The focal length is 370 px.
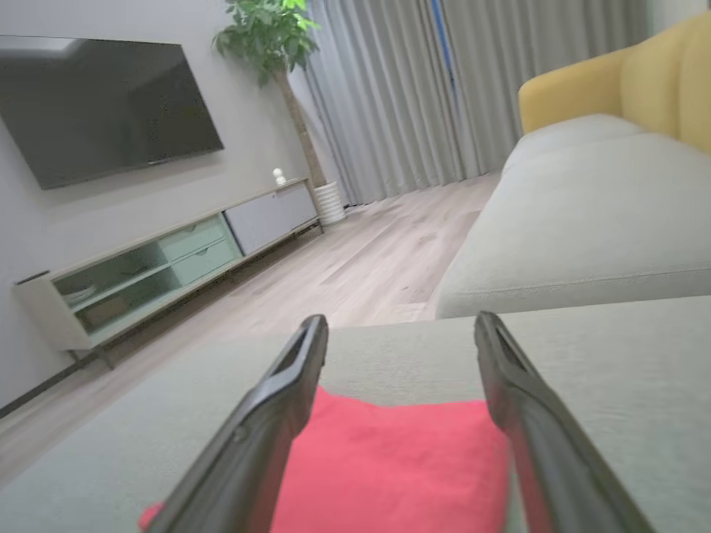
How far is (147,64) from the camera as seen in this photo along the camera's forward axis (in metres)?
2.45

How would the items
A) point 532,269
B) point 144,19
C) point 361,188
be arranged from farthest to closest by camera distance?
point 361,188 → point 144,19 → point 532,269

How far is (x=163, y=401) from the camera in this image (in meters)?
0.47

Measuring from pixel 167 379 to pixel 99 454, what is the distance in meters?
0.14

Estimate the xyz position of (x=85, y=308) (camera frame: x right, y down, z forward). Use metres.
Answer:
(-1.287, 0.204, 1.854)

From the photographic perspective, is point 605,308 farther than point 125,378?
No

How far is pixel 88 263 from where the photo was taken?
1807 mm

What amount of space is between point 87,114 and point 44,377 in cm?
137.4

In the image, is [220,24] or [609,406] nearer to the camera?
[609,406]

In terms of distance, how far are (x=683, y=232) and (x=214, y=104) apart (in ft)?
10.19

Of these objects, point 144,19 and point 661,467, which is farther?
point 144,19

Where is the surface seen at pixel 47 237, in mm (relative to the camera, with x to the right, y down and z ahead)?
(-1516, -141, 1944)

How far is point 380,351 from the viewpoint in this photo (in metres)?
0.40

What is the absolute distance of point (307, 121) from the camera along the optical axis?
382.6 cm

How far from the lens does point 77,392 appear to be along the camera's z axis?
5.536 feet

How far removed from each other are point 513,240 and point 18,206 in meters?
2.27

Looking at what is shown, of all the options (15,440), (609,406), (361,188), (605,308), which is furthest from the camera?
(361,188)

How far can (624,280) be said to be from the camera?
0.44m

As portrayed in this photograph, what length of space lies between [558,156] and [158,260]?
1.99m

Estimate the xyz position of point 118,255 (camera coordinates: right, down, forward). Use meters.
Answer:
(-1.178, -0.053, 1.949)

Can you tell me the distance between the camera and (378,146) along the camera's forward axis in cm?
387.5

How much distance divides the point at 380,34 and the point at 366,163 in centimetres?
116.2

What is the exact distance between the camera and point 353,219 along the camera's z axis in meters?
3.45
